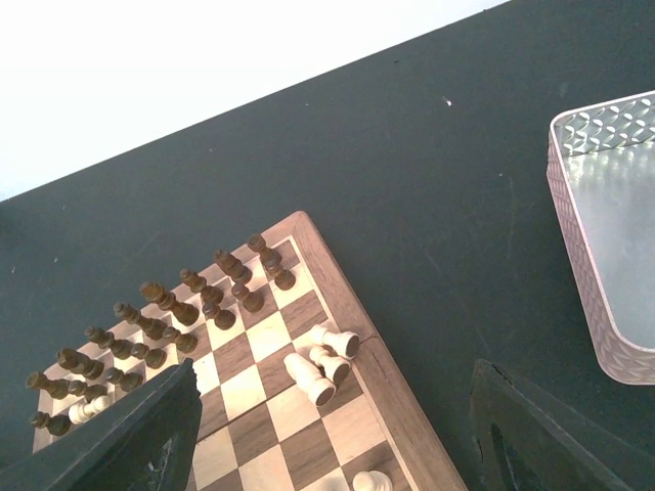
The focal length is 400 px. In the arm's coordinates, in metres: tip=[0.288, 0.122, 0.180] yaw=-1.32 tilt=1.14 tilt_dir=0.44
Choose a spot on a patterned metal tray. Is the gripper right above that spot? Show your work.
Patterned metal tray: at (601, 143)
Spot straight below the gripper: (438, 473)
Error right in the picture ≈ 0.149 m
Error up in the picture ≈ 0.206 m
Picture right, in the arm's axes = (cos(yaw), sin(yaw)) = (cos(-1.32), sin(-1.32)) = (0.248, -0.969)
Picture up, in the arm's axes = (-sin(yaw), cos(yaw)) = (0.969, 0.248)
Move = error right * picture right + error up * picture up = 0.149 * (0.248, -0.969) + 0.206 * (0.969, 0.248) = (0.237, -0.093) m
Target = tip + move = (0.288, 0.122) + (0.237, -0.093) = (0.525, 0.029) m
Distance to move = sqrt(0.237^2 + (-0.093)^2) = 0.255 m
Lined up (within 0.02 m)? 0.255 >= 0.02, so no
